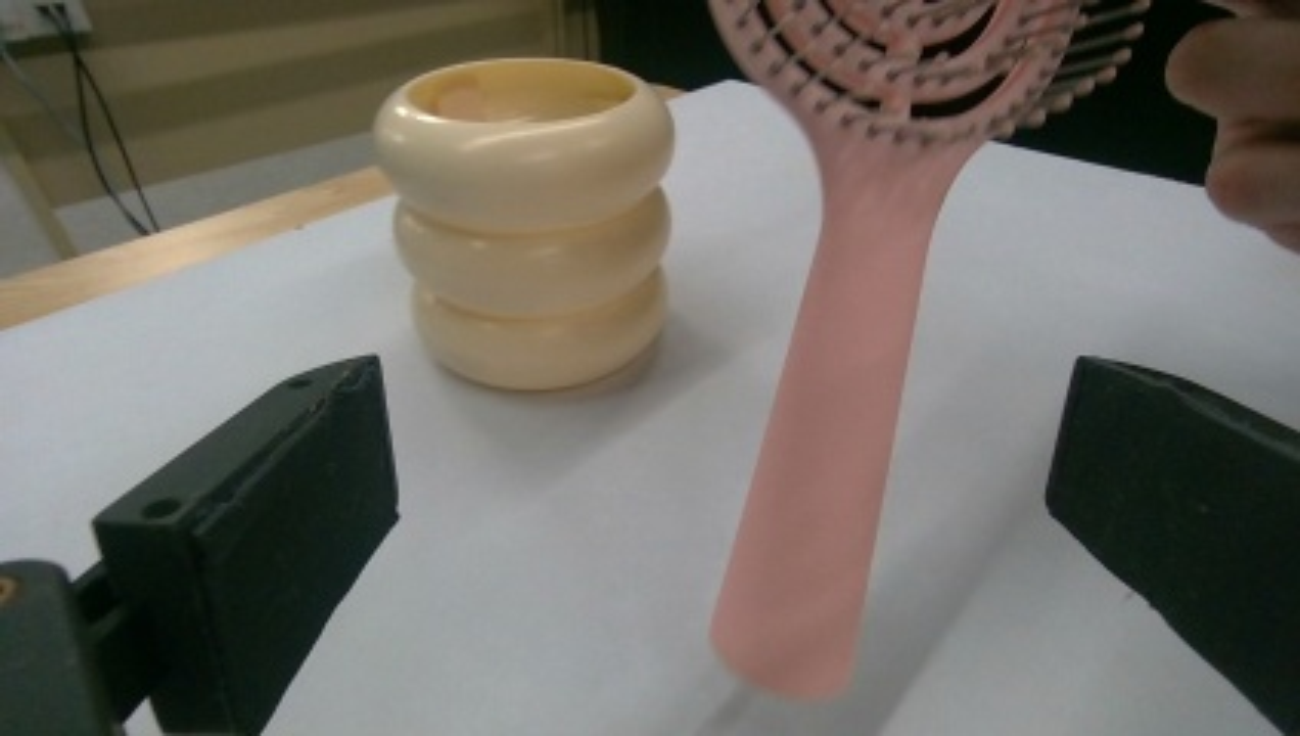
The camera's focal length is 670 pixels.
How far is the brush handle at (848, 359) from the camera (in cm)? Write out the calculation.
Actual span ≈ 10.8 cm
Edge pixels: (772, 688), (898, 150)
Apparent span = √((898 − 772)² + (688 − 150)²) = 553 px
Distance = focal length × actual span / apparent span = 670 × 10.8 / 553 = 13.1 cm
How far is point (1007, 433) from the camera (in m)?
0.241
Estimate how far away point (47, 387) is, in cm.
25.2
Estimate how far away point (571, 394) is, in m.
0.256
